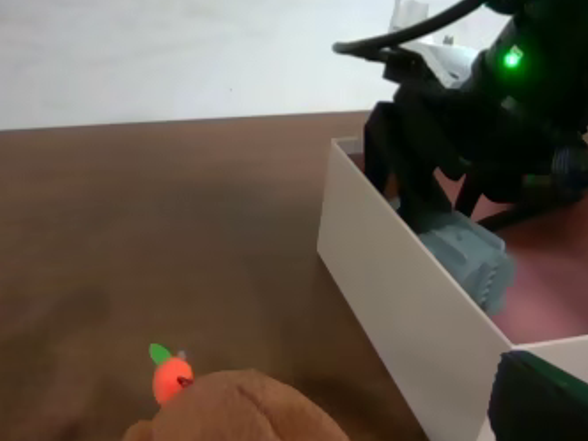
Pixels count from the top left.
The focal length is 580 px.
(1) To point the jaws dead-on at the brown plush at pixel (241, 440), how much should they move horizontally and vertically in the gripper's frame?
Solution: Right 0.6 cm, down 8.6 cm.
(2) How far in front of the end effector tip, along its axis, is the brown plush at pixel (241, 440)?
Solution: 6.1 cm.
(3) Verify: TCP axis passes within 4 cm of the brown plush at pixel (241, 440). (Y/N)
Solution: N.
